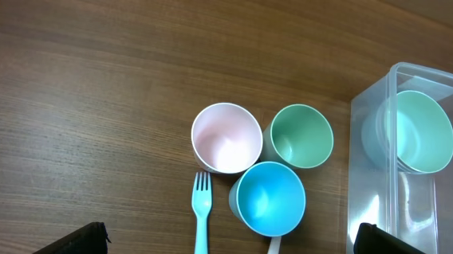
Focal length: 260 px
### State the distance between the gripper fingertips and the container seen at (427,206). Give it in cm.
44.8 centimeters.

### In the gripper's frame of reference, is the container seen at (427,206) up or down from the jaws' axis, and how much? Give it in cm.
19.8 centimeters down.

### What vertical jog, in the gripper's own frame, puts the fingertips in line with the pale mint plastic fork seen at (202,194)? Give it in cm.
13.0 centimeters down.

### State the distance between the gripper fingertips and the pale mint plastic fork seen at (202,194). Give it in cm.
23.8 centimeters.

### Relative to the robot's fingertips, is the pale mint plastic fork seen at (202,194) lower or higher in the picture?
Higher.

